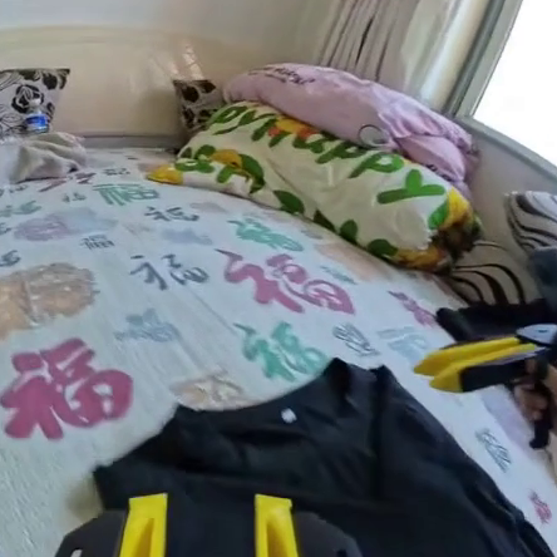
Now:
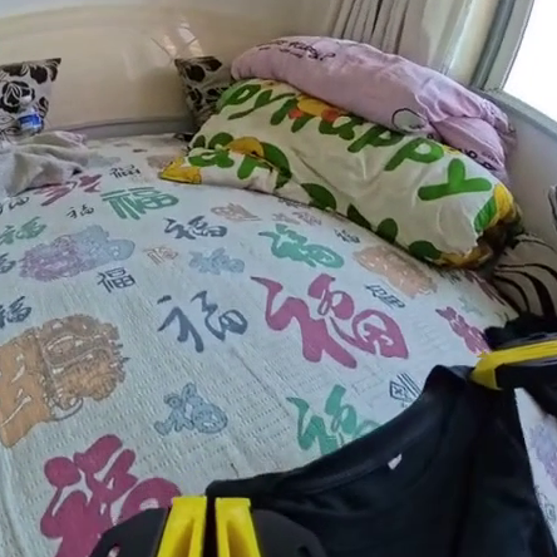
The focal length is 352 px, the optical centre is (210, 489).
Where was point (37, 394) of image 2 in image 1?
[15, 312]
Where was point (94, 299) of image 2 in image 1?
[76, 253]
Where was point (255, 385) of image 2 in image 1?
[208, 315]
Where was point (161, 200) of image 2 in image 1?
[145, 193]
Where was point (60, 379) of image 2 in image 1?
[38, 302]
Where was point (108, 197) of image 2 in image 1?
[99, 188]
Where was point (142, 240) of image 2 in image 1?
[124, 218]
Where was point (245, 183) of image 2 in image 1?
[222, 187]
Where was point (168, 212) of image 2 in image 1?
[150, 202]
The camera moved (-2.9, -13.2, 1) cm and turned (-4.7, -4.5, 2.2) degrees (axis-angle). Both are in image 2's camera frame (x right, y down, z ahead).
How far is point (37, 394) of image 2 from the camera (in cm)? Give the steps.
In image 1: (15, 312)
Lens distortion: too large to triangulate
Depth by eye ≈ 34.4 cm
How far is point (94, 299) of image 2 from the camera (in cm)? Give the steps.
In image 1: (76, 253)
Lens distortion: too large to triangulate
Depth by eye ≈ 41.9 cm
